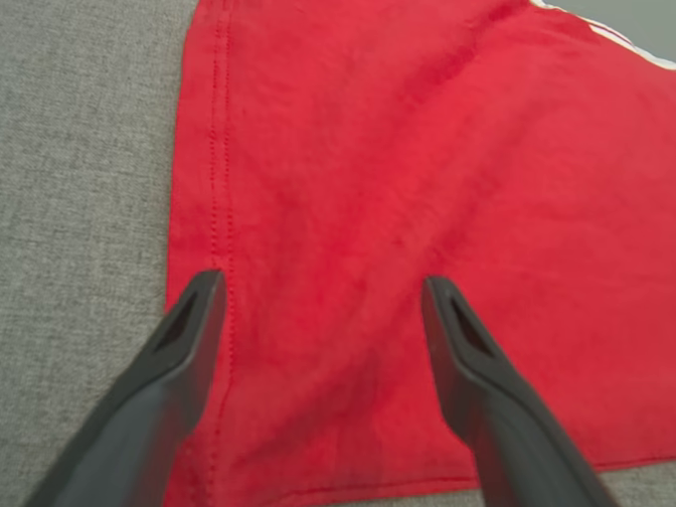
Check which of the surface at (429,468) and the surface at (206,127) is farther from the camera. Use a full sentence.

Of the surface at (429,468) and the surface at (206,127), the one farther from the camera is the surface at (206,127).

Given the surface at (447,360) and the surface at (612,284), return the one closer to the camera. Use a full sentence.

Checking the surface at (447,360) against the surface at (612,284), the one with less depth is the surface at (447,360).

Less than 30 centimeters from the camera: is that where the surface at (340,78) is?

Yes

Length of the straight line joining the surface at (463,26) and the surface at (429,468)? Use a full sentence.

Between the surface at (463,26) and the surface at (429,468), the distance is 21.9 centimeters.

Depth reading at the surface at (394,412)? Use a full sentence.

The camera sees the surface at (394,412) at a depth of 12.8 centimeters.

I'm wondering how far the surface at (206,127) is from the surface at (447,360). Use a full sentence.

distance from the surface at (447,360) to the surface at (206,127) is roughly 11.7 centimeters

